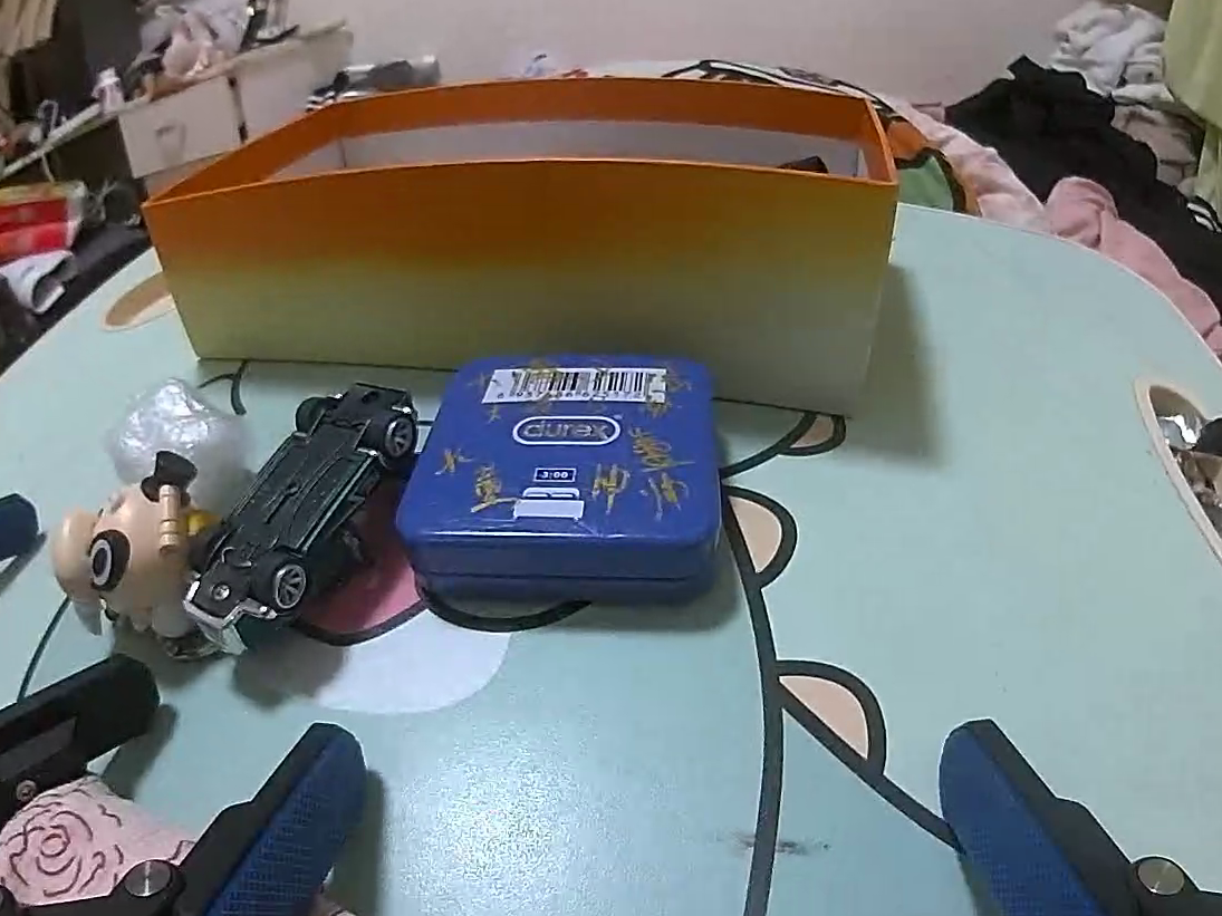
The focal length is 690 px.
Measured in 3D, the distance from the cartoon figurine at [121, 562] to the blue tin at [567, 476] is 96 mm.
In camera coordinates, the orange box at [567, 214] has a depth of 161 mm.
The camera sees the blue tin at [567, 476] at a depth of 131 mm.
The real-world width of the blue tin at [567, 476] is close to 60 mm.
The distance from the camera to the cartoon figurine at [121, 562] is 111 mm.
